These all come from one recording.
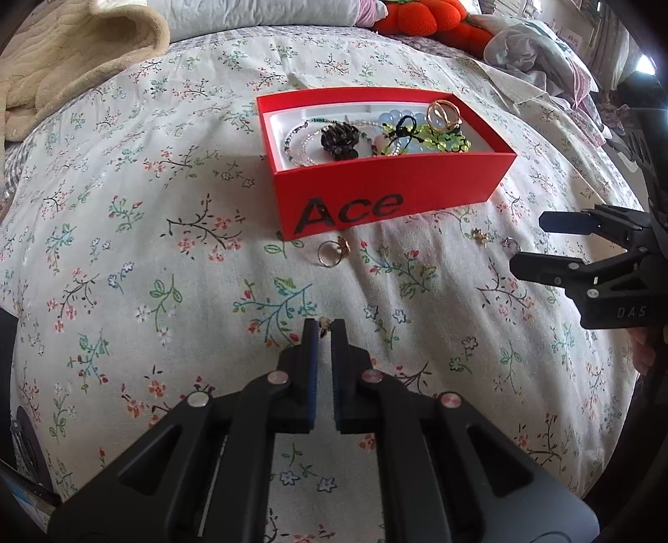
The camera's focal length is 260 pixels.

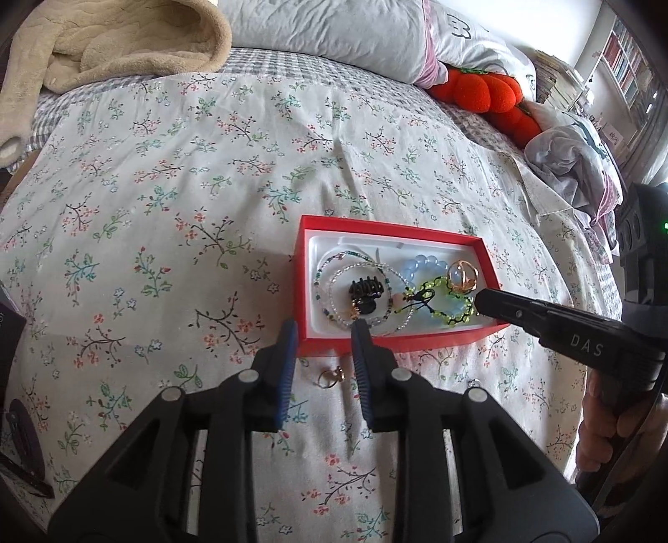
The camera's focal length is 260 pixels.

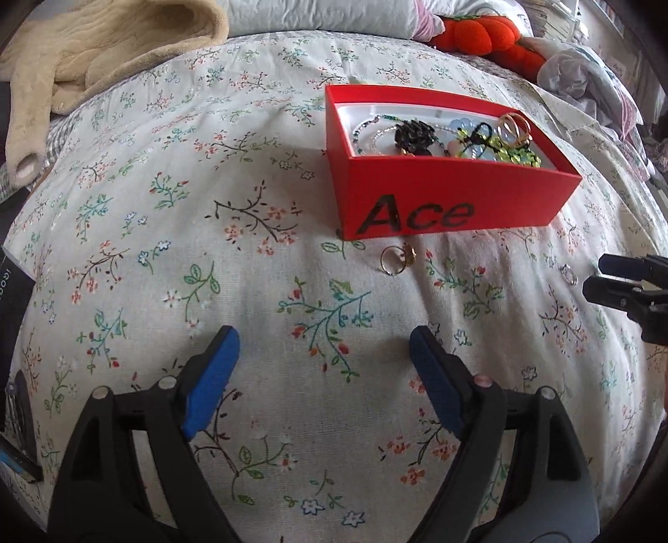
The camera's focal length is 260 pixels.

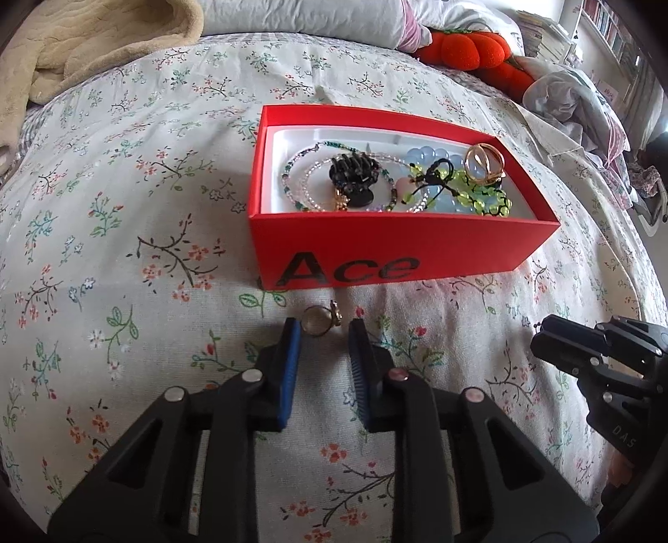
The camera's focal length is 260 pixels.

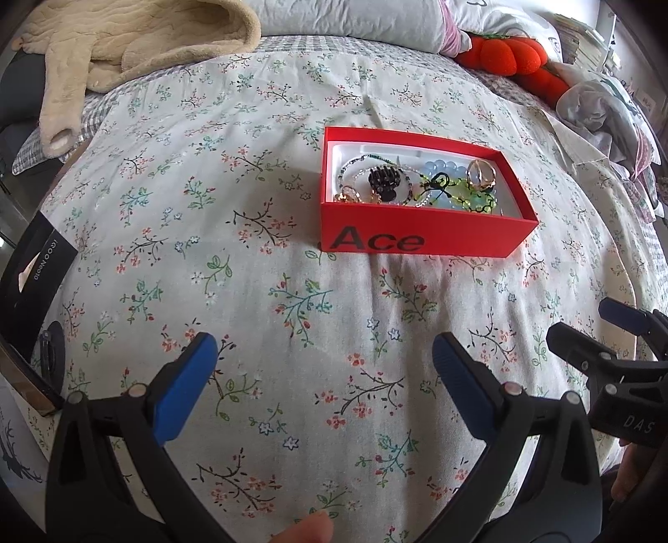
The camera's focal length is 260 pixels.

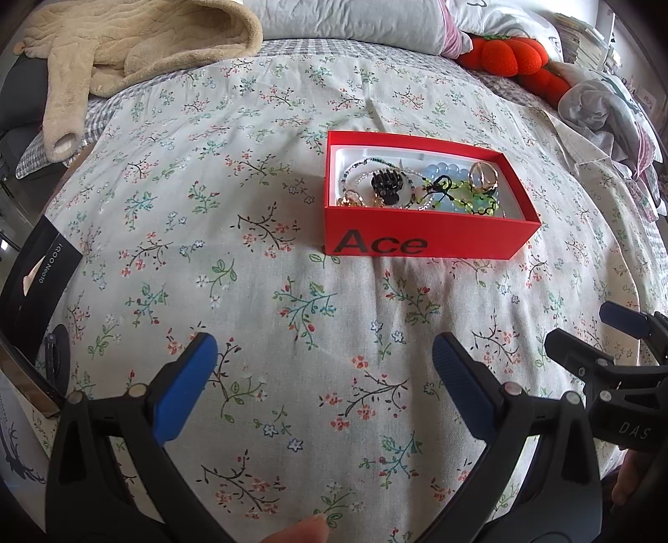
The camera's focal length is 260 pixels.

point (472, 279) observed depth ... 7.3 in
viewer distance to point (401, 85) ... 13.9 in
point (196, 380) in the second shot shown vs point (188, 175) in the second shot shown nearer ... point (196, 380) in the second shot shown
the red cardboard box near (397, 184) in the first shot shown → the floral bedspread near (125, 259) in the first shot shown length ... 7.1 in
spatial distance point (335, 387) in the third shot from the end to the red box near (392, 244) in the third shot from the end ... 2.7 in
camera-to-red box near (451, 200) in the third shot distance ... 4.8 in
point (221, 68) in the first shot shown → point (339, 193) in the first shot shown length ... 13.2 in
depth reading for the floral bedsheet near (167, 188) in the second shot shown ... 8.9 in
